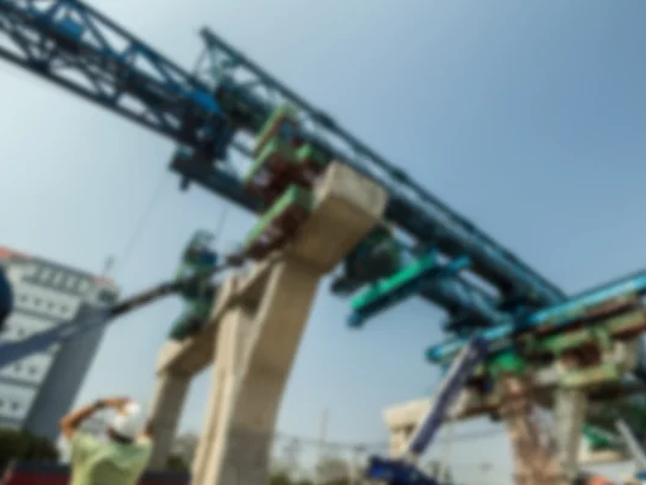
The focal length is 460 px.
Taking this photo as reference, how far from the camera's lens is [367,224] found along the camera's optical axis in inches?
364

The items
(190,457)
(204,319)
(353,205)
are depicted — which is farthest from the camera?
(190,457)

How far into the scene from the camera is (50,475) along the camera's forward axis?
12.7 feet

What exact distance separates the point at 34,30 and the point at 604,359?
19177mm

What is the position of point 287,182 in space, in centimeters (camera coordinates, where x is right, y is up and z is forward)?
(-82, 140, 1071)

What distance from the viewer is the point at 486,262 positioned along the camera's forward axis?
17.8 m

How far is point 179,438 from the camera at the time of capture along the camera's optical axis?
5306 centimetres

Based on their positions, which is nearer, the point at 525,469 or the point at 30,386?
the point at 525,469

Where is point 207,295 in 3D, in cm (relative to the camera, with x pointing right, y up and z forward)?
(-351, -161, 1403)

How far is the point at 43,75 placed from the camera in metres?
13.6

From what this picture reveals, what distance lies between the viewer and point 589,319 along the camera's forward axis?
13.7 m

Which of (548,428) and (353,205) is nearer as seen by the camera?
(353,205)

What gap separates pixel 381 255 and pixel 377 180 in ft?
12.8

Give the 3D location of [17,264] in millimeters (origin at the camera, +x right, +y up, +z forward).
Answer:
(-46902, -3439, 71150)

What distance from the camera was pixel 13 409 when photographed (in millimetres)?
61404

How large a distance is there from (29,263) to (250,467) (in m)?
76.9

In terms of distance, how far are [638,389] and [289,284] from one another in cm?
1534

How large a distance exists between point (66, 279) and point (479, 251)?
7354cm

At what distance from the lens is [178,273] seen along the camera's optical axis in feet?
51.3

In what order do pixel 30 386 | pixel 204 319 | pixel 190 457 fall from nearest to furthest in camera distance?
pixel 204 319 < pixel 190 457 < pixel 30 386

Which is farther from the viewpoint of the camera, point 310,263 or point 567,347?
point 567,347

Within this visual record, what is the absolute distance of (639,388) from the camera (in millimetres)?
17043

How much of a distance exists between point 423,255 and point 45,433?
62.8 metres
